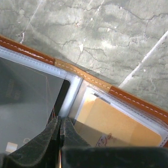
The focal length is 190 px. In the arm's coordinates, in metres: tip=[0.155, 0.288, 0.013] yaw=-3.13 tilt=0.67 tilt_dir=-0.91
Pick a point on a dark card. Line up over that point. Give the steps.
Dark card: pixel (18, 106)
Where the gripper would land: (67, 116)
Error right in the image ≈ -0.032 m
Error up in the image ≈ 0.010 m
Image right, in the arm's axes = (cos(yaw), sin(yaw)) = (cos(-3.13), sin(-3.13)) = (-1.000, -0.012)
Image up, in the arm's axes = (-sin(yaw), cos(yaw)) = (0.012, -1.000)
Move = error right × image right + error up × image up = -0.032 × (-1.000, -0.012) + 0.010 × (0.012, -1.000) = (0.032, -0.010) m
New position = tip + move = (0.155, 0.288) + (0.032, -0.010) = (0.187, 0.278) m
Length of the move = √(0.032² + (-0.010)²) = 0.034 m
Lined up before moving (within 0.02 m)? 0.034 ≥ 0.02, so no
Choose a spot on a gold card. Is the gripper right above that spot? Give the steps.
Gold card: pixel (119, 125)
Where the gripper would land: (67, 116)
Error right in the image ≈ 0.043 m
Error up in the image ≈ 0.009 m (measured parallel to the ground, though from here the point appears below the landing spot)
Image right, in the arm's axes = (cos(yaw), sin(yaw)) = (cos(-3.13), sin(-3.13)) = (-1.000, -0.012)
Image up, in the arm's axes = (-sin(yaw), cos(yaw)) = (0.012, -1.000)
Move = error right × image right + error up × image up = 0.043 × (-1.000, -0.012) + 0.009 × (0.012, -1.000) = (-0.043, -0.010) m
New position = tip + move = (0.155, 0.288) + (-0.043, -0.010) = (0.112, 0.278) m
Length of the move = √((-0.043)² + (-0.010)²) = 0.044 m
Lined up (within 0.02 m)? 0.044 ≥ 0.02, so no
